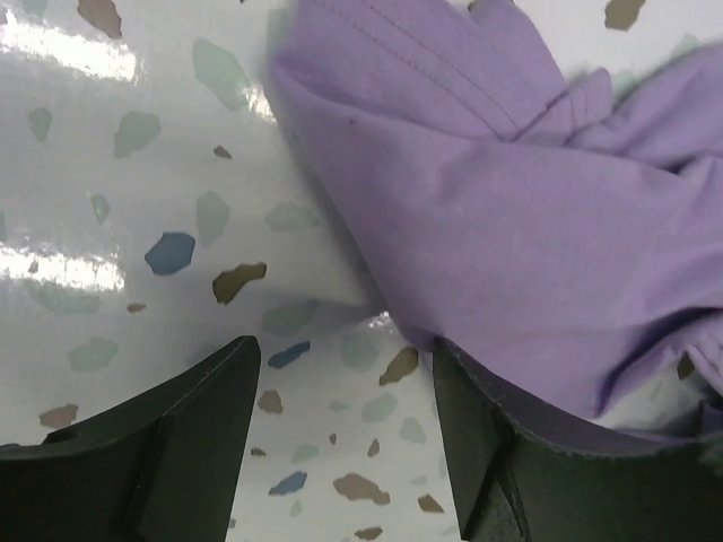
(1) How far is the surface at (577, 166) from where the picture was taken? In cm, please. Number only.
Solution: 14.8
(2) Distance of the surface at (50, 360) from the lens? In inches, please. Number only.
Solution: 5.2
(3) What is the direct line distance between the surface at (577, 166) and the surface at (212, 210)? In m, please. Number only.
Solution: 0.121
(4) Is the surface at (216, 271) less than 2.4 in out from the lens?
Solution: No
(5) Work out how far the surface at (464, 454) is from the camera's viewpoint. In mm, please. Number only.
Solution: 104
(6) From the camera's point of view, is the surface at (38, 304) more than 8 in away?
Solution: No
